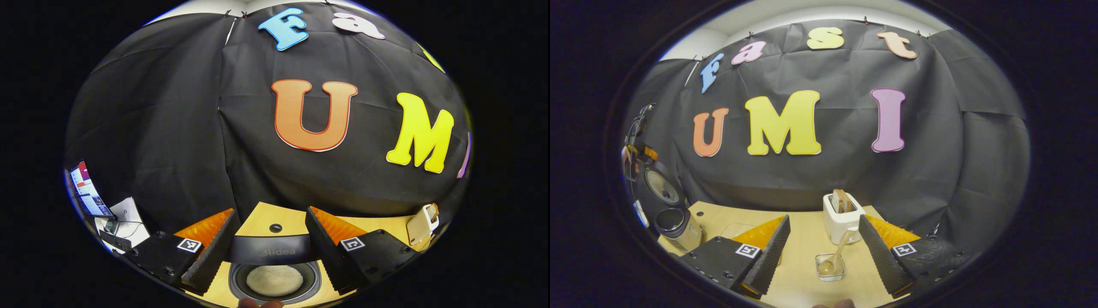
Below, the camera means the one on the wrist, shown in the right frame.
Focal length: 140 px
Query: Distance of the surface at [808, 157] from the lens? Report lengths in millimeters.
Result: 597 millimeters
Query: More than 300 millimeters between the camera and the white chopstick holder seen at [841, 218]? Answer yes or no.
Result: yes
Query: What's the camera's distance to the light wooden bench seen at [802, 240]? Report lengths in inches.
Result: 19.5 inches
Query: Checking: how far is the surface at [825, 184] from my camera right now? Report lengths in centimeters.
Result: 63.5 centimeters
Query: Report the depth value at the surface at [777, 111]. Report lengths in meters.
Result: 0.560 meters
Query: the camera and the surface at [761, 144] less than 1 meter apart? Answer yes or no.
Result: yes
